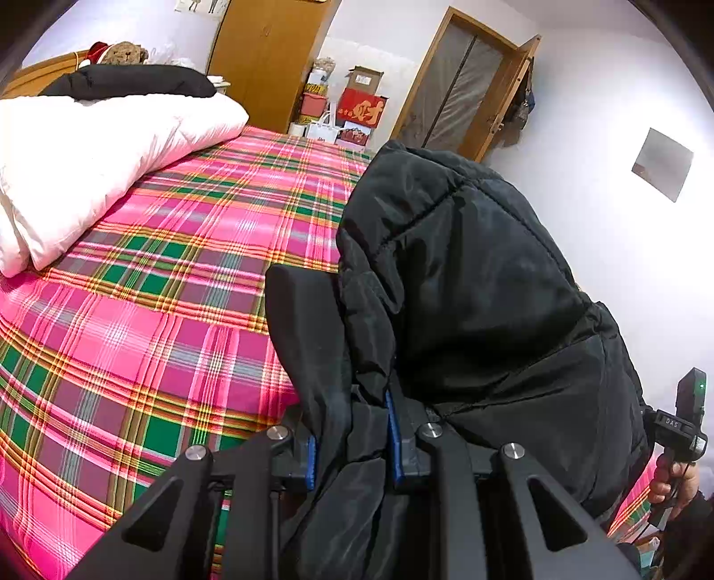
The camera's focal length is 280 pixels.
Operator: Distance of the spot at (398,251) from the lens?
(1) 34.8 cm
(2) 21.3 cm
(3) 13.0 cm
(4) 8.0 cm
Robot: 3
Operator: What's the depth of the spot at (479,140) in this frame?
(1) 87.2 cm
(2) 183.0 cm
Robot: 2
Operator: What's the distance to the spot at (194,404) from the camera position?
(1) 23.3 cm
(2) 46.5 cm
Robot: 1
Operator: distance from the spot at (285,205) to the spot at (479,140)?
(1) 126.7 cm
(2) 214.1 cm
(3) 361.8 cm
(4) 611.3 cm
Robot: 2
